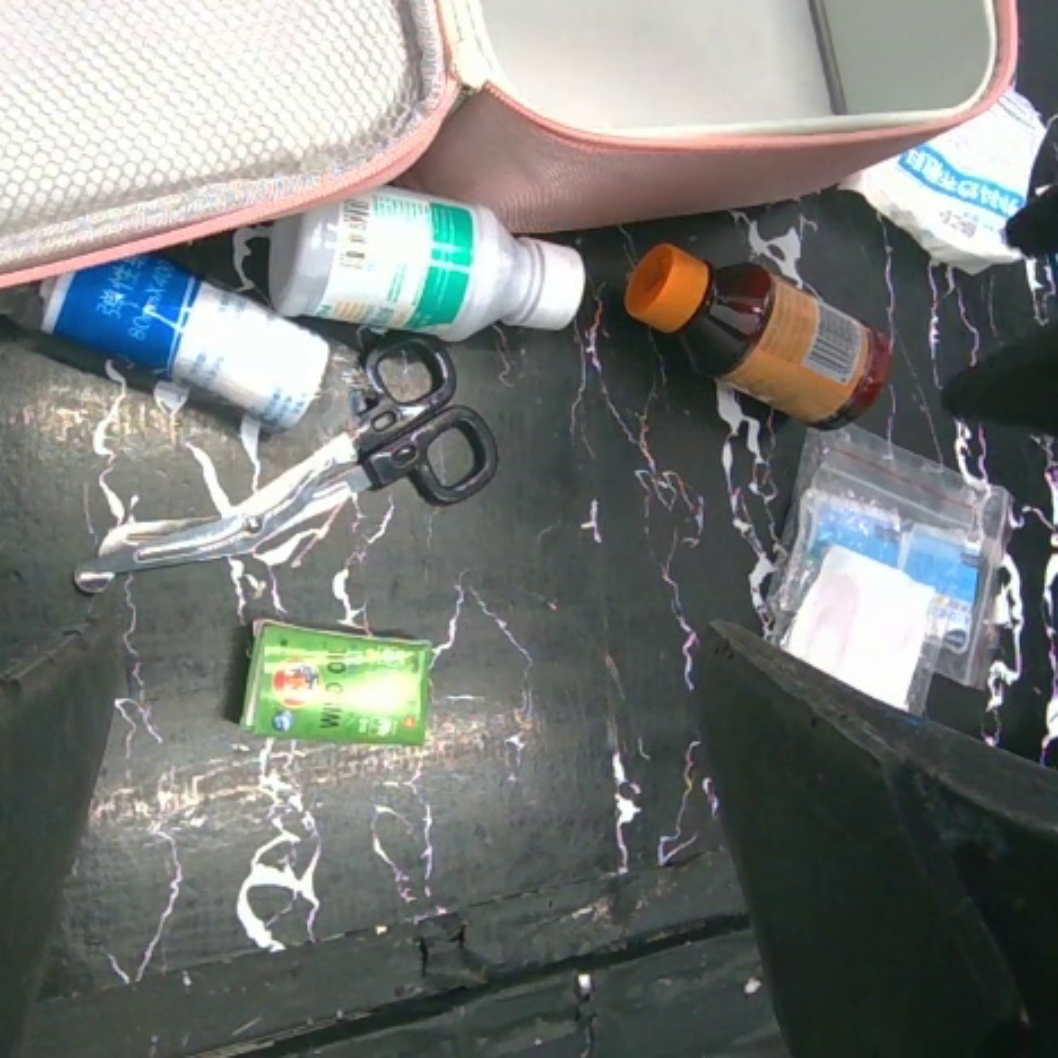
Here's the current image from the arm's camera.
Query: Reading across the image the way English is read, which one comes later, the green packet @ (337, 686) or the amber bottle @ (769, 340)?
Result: The amber bottle.
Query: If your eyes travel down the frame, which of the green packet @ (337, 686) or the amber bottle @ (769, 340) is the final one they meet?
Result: The green packet.
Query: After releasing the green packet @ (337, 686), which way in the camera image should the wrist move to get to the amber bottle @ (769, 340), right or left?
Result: Right.
